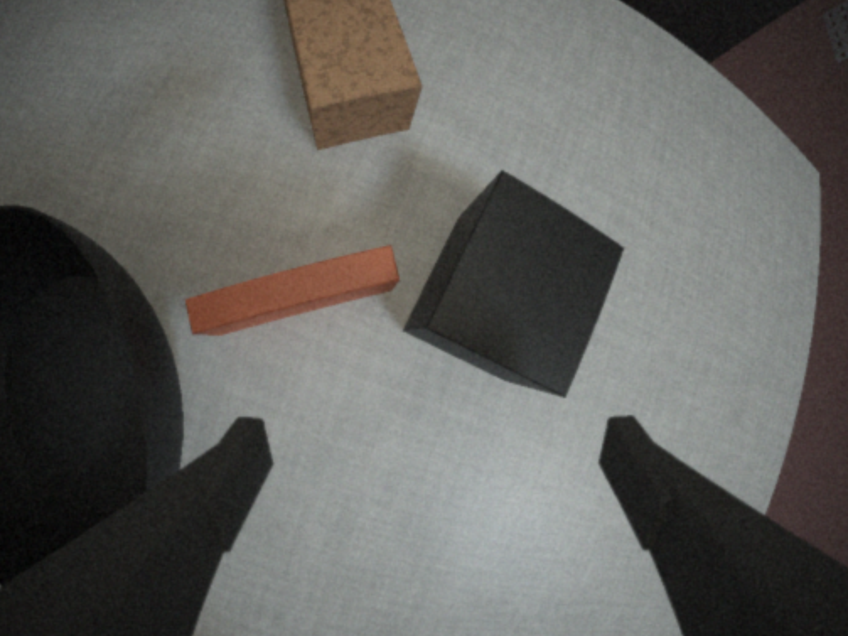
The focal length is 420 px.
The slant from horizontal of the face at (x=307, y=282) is 0 degrees.
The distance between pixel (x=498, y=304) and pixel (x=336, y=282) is 0.063 m.
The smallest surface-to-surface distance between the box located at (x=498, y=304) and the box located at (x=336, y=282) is 0.013 m.
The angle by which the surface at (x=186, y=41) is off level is 0 degrees.
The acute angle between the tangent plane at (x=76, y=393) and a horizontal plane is 0 degrees.
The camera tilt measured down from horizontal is 80 degrees.
